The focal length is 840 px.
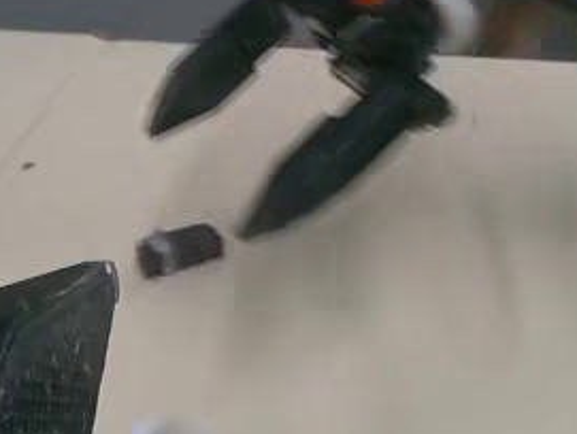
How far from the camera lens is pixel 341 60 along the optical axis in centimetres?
29.7

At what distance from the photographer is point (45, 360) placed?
3.17 inches

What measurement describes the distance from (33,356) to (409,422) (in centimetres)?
24.5

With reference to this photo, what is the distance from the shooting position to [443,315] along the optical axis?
0.350 meters

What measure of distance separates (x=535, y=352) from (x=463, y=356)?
1.16 inches

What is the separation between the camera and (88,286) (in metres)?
0.097

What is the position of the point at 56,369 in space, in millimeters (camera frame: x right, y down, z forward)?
(-23, 15, 84)

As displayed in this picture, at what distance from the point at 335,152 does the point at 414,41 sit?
0.153 ft

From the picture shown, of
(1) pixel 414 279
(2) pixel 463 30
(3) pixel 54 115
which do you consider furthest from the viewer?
(3) pixel 54 115

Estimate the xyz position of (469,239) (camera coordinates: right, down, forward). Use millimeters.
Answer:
(85, 11, 390)

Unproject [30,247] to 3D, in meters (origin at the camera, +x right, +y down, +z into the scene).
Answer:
(-0.121, 0.015, 0.402)

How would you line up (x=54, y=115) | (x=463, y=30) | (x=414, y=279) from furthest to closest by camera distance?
(x=54, y=115) → (x=414, y=279) → (x=463, y=30)

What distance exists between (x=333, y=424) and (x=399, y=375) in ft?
0.115

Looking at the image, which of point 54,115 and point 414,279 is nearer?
point 414,279

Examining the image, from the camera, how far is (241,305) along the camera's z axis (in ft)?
1.182

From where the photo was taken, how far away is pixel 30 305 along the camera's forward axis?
0.083 m

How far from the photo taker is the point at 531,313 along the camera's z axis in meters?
0.349

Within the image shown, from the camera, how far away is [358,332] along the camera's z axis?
13.54 inches

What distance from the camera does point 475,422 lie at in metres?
0.304

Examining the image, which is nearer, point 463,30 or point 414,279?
point 463,30

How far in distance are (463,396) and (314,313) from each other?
73 millimetres

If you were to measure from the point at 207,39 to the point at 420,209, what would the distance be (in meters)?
0.141
